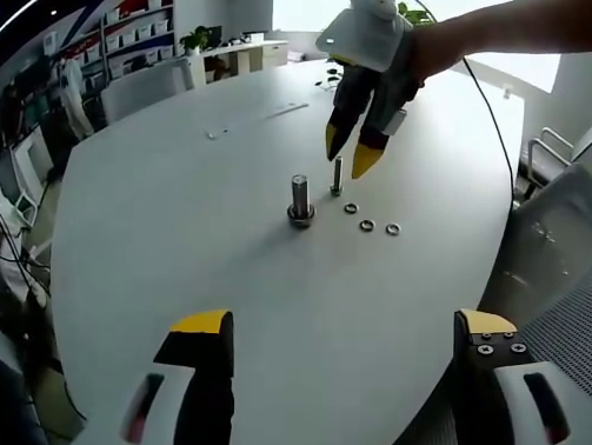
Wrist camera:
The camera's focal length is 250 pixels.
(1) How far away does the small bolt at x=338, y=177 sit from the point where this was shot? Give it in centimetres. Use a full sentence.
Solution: Along the camera's viewing axis, the small bolt at x=338, y=177 is 34.3 cm out.
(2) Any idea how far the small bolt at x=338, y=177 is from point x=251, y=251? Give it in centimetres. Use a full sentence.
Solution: As the crow flies, the small bolt at x=338, y=177 to point x=251, y=251 is 15.8 cm.
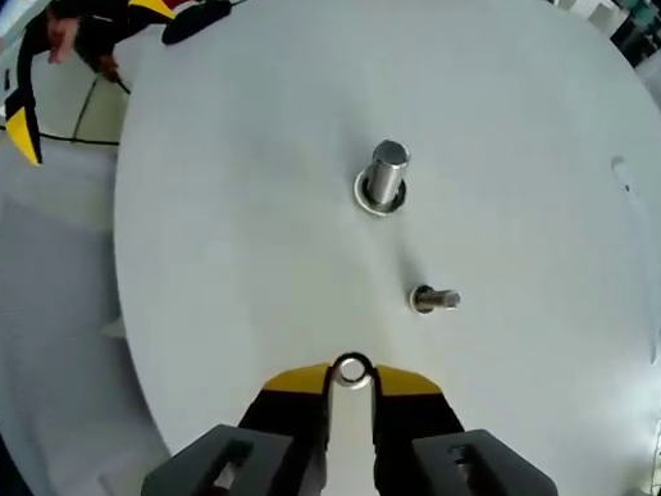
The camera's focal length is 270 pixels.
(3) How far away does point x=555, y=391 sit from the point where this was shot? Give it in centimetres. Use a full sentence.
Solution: Along the camera's viewing axis, point x=555, y=391 is 15.1 cm out.
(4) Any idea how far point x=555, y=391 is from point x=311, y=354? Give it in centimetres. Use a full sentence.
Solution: As the crow flies, point x=555, y=391 to point x=311, y=354 is 21.6 cm.
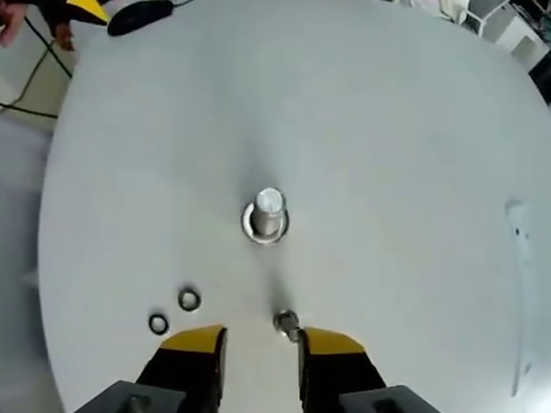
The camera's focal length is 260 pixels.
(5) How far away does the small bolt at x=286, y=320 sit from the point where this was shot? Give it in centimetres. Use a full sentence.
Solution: Along the camera's viewing axis, the small bolt at x=286, y=320 is 17.6 cm out.
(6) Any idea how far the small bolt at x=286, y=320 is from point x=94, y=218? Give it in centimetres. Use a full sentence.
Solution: As the crow flies, the small bolt at x=286, y=320 to point x=94, y=218 is 19.1 cm.
